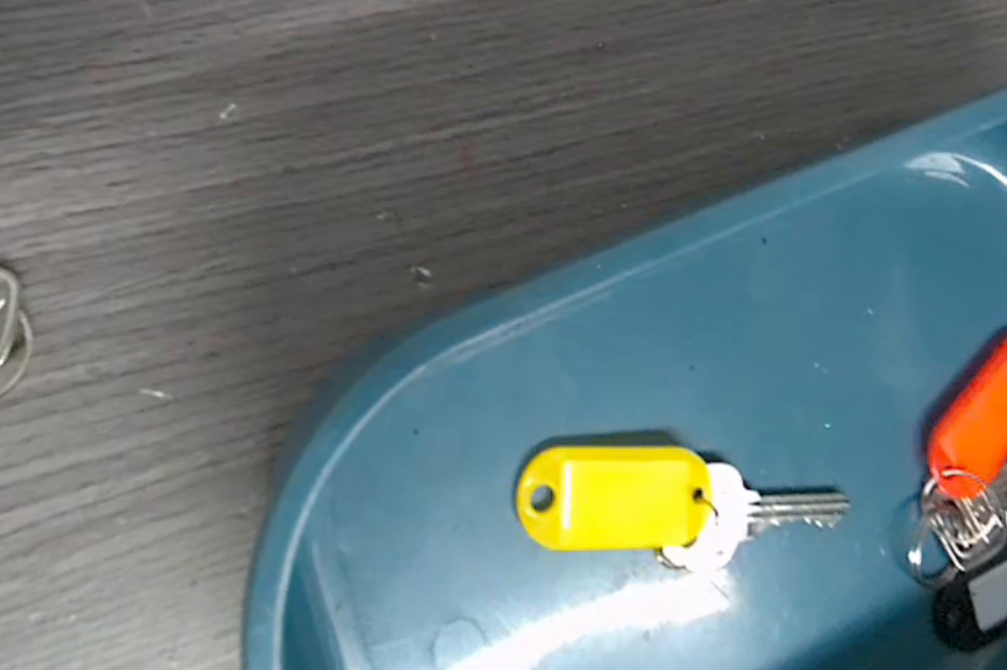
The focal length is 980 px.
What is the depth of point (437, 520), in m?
0.216
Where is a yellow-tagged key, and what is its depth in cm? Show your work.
Pixel: (595, 497)
Edge pixels: (516, 498), (708, 498)
Apparent span = 708 - 516 = 192 px
Real span: about 4.6 cm
Distance = focal length * real span / apparent span = 980 * 4.6 / 192 = 23.5 cm
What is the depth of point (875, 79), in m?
0.256
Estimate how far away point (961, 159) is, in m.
0.261
